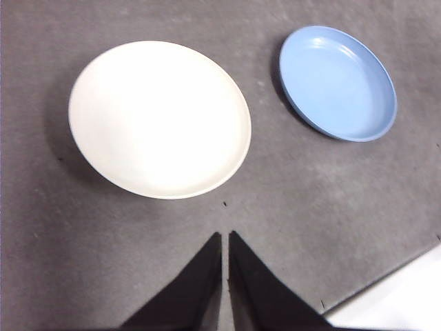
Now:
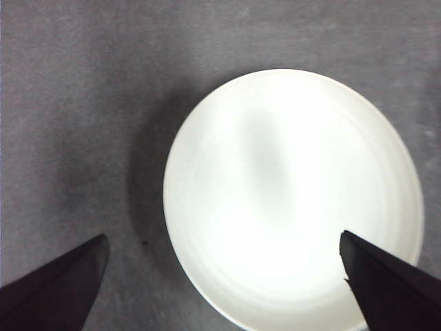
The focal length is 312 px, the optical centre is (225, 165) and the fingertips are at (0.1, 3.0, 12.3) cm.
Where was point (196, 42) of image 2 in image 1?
[88, 31]
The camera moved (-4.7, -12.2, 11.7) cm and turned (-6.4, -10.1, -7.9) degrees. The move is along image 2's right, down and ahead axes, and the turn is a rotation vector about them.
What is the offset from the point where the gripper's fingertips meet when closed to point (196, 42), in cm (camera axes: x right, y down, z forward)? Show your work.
Match in image 1: (88, 31)
Lens distortion: small
With the camera's turn undone = (88, 31) rotated by (6.4, 10.1, 7.9) degrees = (165, -18)
Disparity in y = -18 - 42 = -60 px
Pixels from centre = -18 - 165 = -183 px
Depth = (focal length * move down - pixels from centre * move ahead) / disparity = (312 * (-12.2) - (-183) * 11.7) / (-60) = (-3806.4 - (-2141.1)) / (-60) = -1665.3 / (-60) = 27.8 cm
Right of the camera = (x - centre x) * depth / focal length = (196 - 225) * 27.8 / 312 = -2.6 cm
Down from the camera = (y - centre y) * depth / focal length = (42 - 165) * 27.8 / 312 = -11.0 cm
From the fingertips = (right, down, depth) - fingertips = (-2.6, -11.0, 27.8) - (0.1, 3.0, 12.3) = (-2.7, -14.0, 15.5) cm
Between the fingers? no
